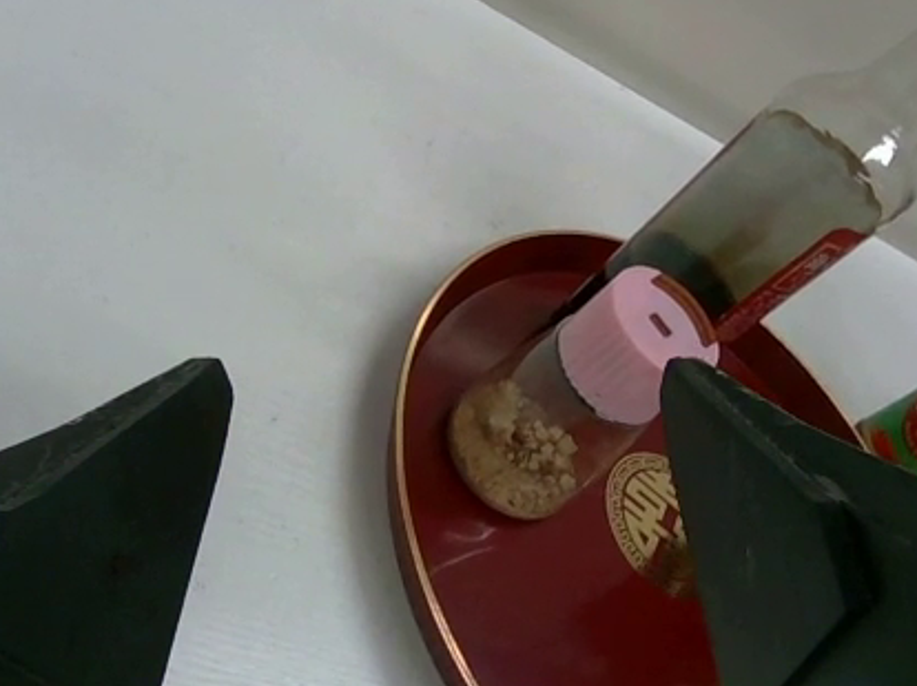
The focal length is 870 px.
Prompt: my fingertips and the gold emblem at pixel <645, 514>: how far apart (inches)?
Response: Around 10.7 in to the gold emblem at pixel <645, 514>.

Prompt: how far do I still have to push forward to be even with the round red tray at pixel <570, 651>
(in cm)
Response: Close to 1.8 cm.

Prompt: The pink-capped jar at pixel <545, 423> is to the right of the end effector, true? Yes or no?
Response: yes

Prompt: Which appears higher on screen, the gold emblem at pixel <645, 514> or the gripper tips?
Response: The gripper tips are higher in the picture.

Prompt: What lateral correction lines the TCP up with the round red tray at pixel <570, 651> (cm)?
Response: It's 4.4 cm to the right.

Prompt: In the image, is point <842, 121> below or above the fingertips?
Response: In the image, point <842, 121> is above the fingertips.

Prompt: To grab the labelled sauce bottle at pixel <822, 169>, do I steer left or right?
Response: From what I can see, right.

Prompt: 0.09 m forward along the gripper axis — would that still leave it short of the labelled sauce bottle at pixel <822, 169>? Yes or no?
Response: yes

